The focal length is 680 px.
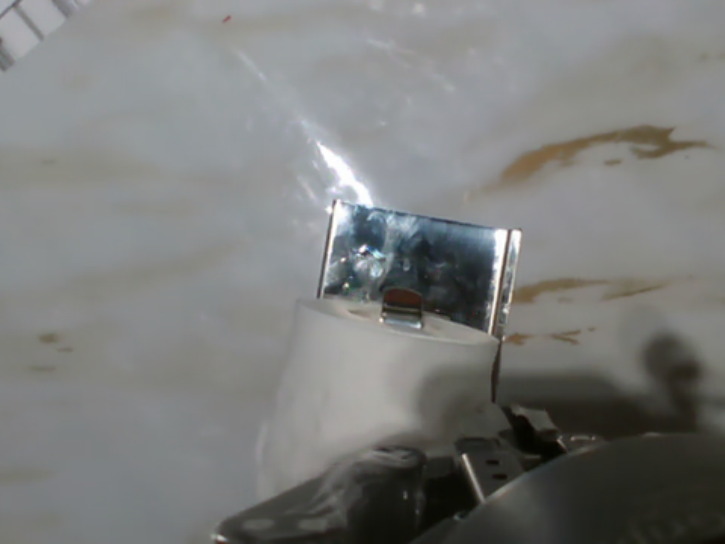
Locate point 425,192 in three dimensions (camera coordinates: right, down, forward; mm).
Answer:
(34, -43, 369)

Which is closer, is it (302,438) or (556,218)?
(302,438)

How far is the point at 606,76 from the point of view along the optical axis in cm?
36.7

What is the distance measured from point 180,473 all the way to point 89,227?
14.1 cm

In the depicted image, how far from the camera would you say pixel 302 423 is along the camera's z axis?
0.864 feet

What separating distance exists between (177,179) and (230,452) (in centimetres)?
15.0

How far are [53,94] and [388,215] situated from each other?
0.191 m

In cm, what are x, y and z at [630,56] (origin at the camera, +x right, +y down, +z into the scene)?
(14.5, -11.6, 36.7)

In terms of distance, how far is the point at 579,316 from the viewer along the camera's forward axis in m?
0.367

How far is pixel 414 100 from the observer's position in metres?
0.369

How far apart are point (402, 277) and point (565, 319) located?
3.61 inches

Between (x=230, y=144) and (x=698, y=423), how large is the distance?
29.4 cm

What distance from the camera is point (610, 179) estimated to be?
0.367m

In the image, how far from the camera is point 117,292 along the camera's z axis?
372 millimetres

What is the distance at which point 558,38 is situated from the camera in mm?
368

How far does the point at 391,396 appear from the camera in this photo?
9.96 inches

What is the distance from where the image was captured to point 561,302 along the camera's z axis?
14.45 inches

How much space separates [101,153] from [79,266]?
0.062 m

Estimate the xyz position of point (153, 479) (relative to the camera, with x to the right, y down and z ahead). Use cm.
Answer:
(-11.2, 11.1, 37.0)

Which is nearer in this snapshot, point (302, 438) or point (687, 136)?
point (302, 438)
